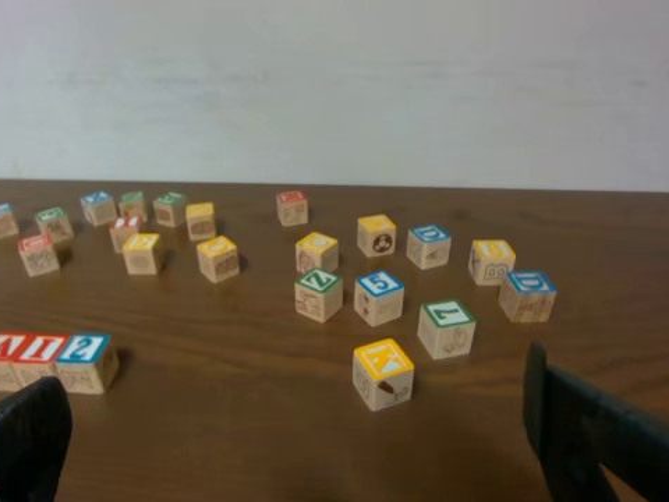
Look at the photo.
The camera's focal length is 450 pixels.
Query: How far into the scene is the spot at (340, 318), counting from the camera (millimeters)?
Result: 385mm
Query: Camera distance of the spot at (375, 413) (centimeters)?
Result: 30.3cm
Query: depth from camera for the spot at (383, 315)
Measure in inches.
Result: 14.8in
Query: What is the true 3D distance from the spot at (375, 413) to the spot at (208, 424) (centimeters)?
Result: 11.1cm
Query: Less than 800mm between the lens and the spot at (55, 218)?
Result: yes
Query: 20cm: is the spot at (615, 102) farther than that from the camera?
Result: yes
